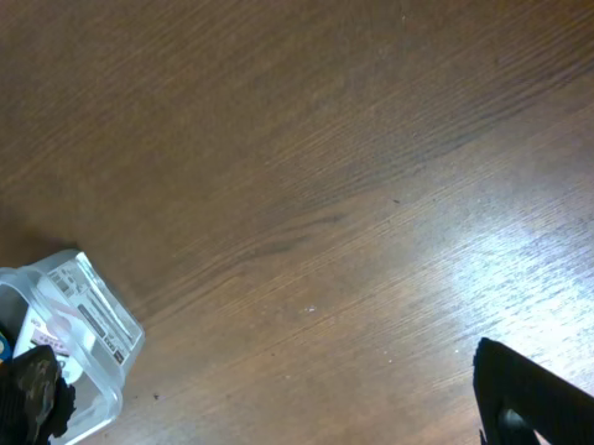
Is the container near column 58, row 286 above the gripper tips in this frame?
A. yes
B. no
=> A. yes
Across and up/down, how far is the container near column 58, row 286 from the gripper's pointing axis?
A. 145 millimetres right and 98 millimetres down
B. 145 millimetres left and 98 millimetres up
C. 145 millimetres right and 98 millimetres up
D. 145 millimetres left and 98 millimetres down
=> D. 145 millimetres left and 98 millimetres down
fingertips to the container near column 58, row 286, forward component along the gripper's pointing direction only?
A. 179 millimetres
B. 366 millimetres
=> A. 179 millimetres
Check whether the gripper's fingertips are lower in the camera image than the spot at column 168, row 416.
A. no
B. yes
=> A. no
